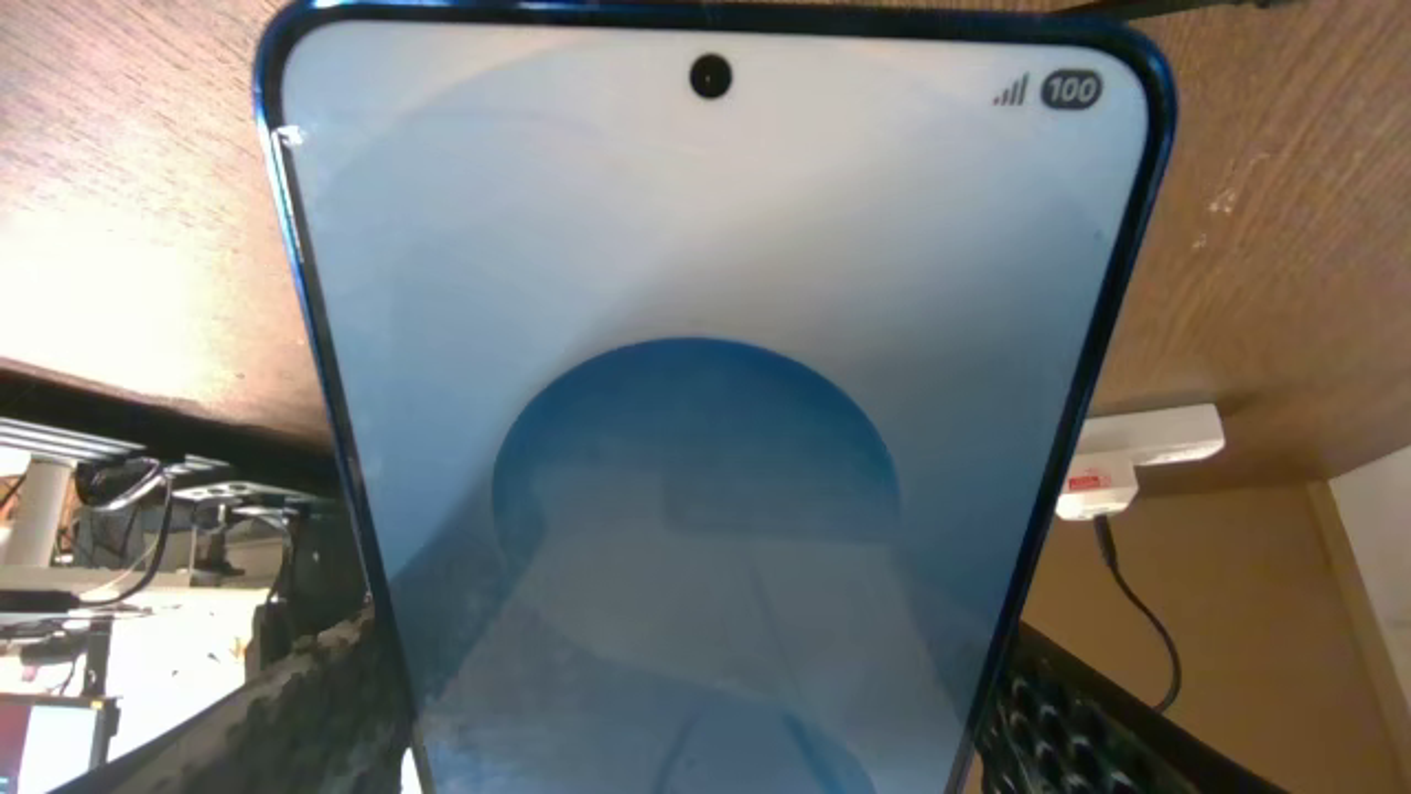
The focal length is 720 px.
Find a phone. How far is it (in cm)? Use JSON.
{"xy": [713, 243], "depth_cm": 6.6}
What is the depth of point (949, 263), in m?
0.07
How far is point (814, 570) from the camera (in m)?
0.08
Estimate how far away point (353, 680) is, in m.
0.08
